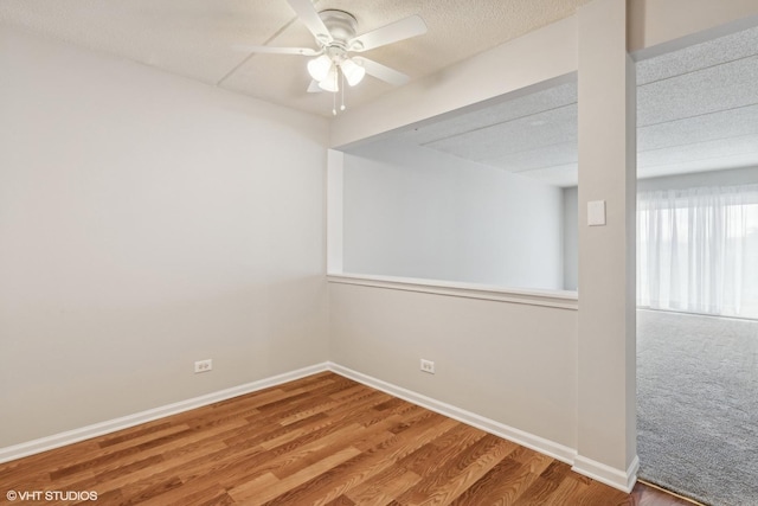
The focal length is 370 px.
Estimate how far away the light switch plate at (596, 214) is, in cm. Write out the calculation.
Edge pixels: (596, 200), (596, 226)
Real span: about 13.4 cm
Apparent span = 226 - 200 = 26 px
Depth = focal length * real span / apparent span = 370 * 13.4 / 26 = 190.7 cm
